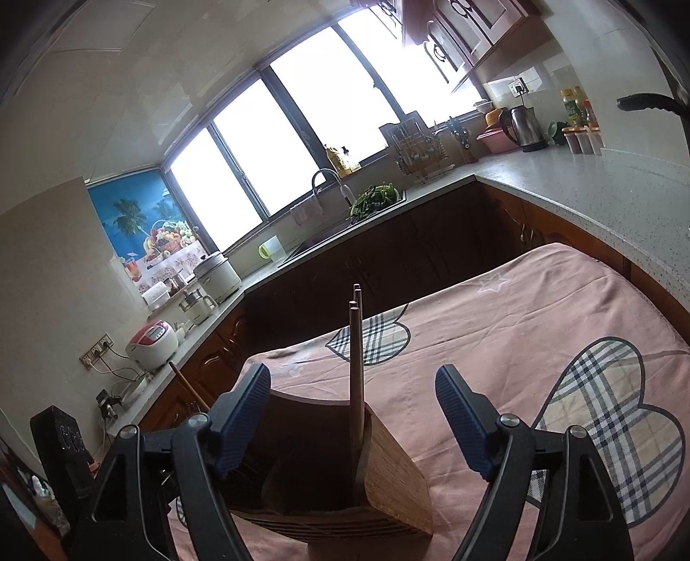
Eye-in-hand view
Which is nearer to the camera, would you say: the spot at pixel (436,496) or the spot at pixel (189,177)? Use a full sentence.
Looking at the spot at pixel (436,496) and the spot at pixel (189,177), what sits nearer the lens is the spot at pixel (436,496).
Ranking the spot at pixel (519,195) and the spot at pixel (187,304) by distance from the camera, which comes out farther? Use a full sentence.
Between the spot at pixel (519,195) and the spot at pixel (187,304), the greater distance from the camera belongs to the spot at pixel (187,304).
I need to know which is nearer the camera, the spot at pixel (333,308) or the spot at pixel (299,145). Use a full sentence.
Of the spot at pixel (333,308) and the spot at pixel (299,145), the one in front from the camera's view is the spot at pixel (333,308).
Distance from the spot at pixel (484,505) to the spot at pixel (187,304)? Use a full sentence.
The distance from the spot at pixel (187,304) to the spot at pixel (484,505) is 1.74 m.
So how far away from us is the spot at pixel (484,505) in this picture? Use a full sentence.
Looking through the camera, the spot at pixel (484,505) is about 0.04 m away.
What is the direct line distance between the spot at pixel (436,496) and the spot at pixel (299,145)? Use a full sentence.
The straight-line distance between the spot at pixel (436,496) and the spot at pixel (299,145) is 2.13 m.
